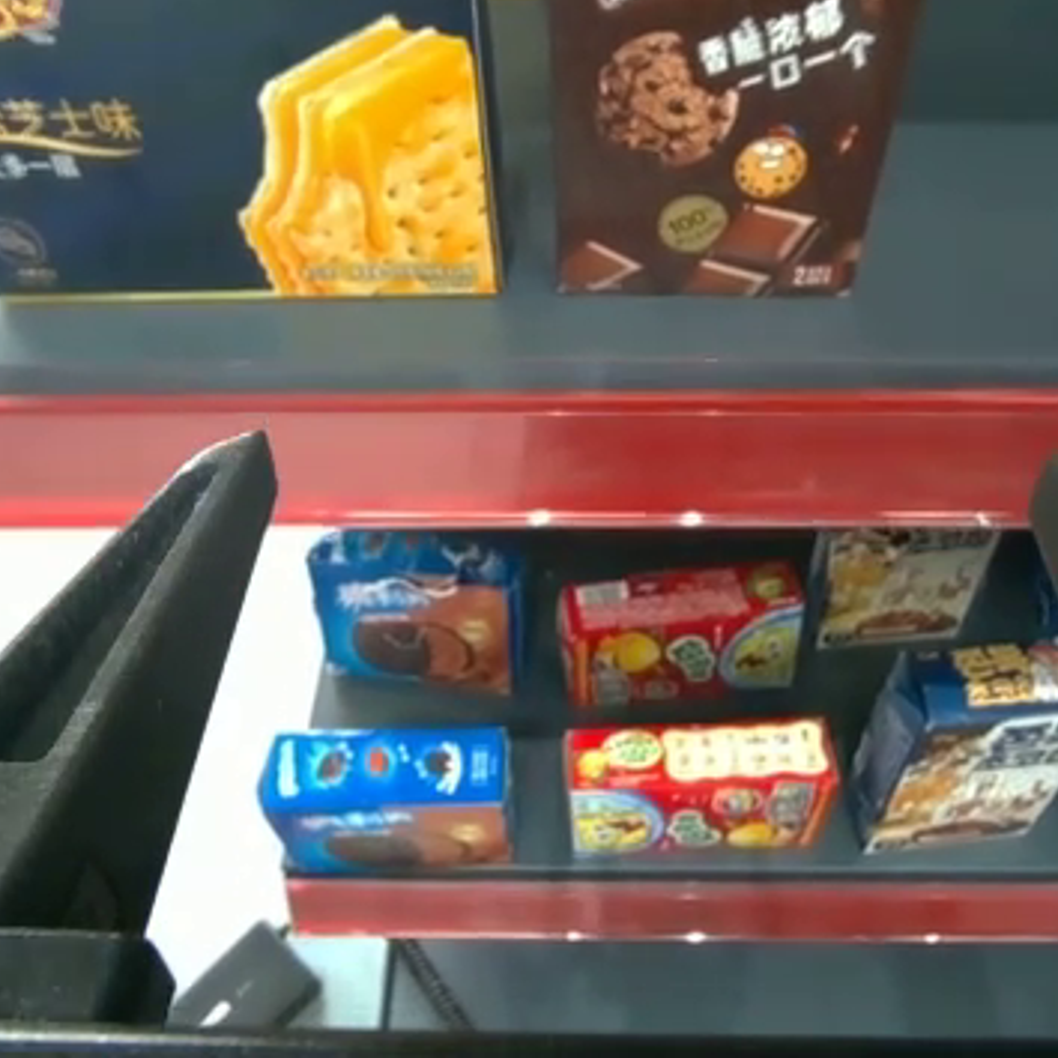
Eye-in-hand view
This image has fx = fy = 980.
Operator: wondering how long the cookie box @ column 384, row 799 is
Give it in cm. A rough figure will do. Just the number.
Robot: 14
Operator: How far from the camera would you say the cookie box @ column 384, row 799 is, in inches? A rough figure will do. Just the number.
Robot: 22
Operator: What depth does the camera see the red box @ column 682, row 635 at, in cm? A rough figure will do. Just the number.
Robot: 63
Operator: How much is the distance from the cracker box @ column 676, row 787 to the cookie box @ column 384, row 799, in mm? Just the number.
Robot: 167
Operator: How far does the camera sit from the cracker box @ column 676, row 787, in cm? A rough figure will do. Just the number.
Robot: 56
